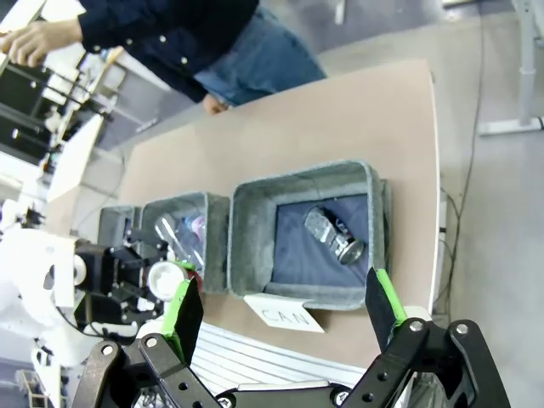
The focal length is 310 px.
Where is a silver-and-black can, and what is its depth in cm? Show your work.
Position in the image: (321, 223)
Endpoints: (310, 210), (358, 258)
Span in the image = √((358 − 310)² + (258 − 210)²) = 68 px
Physical span ≈ 11.9 cm
Distance = focal length × physical span / span in the image = 310 × 11.9 / 68 = 54.2 cm
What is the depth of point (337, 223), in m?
0.537
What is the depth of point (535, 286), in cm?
84.9
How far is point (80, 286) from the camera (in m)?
0.350
